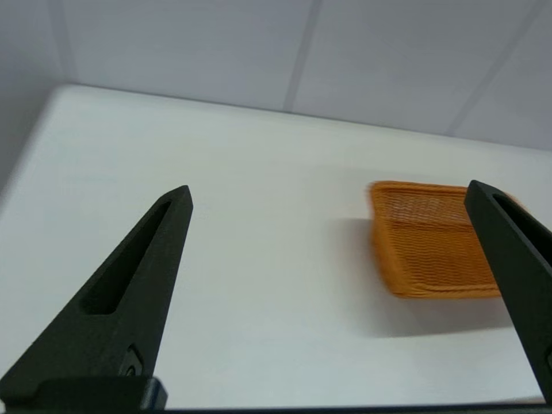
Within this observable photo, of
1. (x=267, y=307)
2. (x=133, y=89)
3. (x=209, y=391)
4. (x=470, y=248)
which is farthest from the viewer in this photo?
(x=133, y=89)

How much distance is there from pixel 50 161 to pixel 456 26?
69.9 cm

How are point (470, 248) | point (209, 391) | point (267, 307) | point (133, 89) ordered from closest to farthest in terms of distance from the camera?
point (209, 391) → point (267, 307) → point (470, 248) → point (133, 89)

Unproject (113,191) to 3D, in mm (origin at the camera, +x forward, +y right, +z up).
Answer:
(546, -229, 22)

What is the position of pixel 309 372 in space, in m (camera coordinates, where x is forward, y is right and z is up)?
(0.435, 0.040, -0.196)

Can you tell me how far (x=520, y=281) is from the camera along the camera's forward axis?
3.52 inches

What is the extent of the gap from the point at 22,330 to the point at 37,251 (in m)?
0.099

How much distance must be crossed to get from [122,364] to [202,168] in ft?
1.815

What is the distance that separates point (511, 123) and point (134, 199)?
83.1cm

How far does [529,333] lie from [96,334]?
0.097 meters

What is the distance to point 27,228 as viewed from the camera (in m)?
0.483

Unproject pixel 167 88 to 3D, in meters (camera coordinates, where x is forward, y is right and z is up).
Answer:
(0.699, -0.196, 0.216)

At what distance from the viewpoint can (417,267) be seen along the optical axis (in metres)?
0.563

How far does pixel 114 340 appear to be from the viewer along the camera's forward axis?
0.071 meters

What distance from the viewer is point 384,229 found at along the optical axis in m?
0.500

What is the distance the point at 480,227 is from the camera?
0.112m

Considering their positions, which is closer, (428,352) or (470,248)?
(428,352)

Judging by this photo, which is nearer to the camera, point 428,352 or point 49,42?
point 428,352

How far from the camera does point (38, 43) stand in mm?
621

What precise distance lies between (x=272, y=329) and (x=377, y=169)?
0.393 metres

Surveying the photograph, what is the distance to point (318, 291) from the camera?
0.509 meters

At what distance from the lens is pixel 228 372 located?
0.418m
